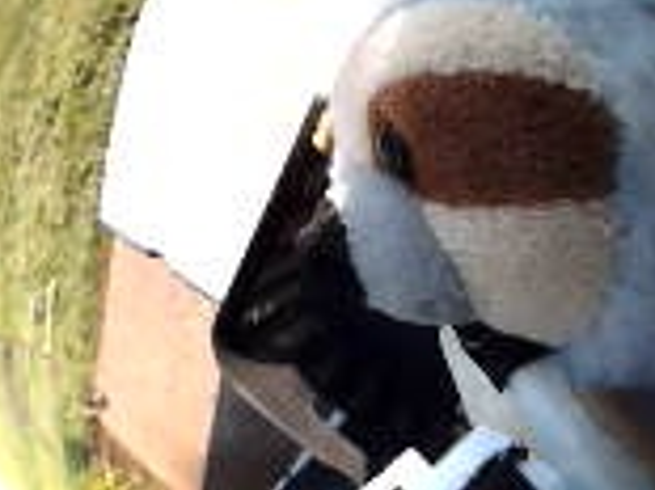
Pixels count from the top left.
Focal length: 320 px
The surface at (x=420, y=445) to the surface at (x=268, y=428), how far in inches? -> 36.9
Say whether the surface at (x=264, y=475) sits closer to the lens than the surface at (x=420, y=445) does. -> no
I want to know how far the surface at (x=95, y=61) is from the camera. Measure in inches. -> 41.0
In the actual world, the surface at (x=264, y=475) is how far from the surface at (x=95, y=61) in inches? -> 74.1
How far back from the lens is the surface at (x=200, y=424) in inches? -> 44.8
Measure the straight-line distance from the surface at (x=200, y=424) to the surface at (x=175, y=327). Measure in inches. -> 17.8
